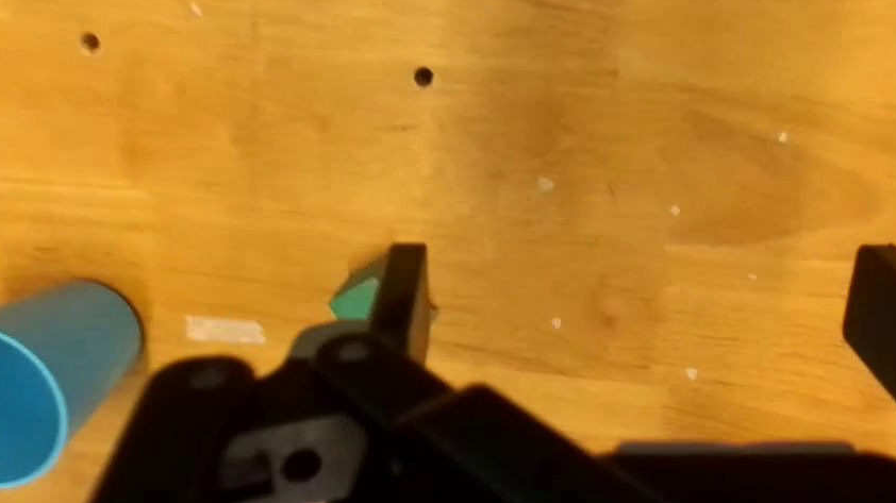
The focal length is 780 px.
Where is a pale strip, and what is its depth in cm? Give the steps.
Position in the image: (225, 329)
Opposite edges: (184, 327), (263, 334)
Apparent span = √((263 - 184)² + (334 - 327)²) = 79 px
True span ≈ 4.1 cm
Depth = focal length × true span / apparent span = 780 × 4.1 / 79 = 40.5 cm
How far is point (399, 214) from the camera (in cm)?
37.8
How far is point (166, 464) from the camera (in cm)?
8.9
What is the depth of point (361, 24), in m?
0.36
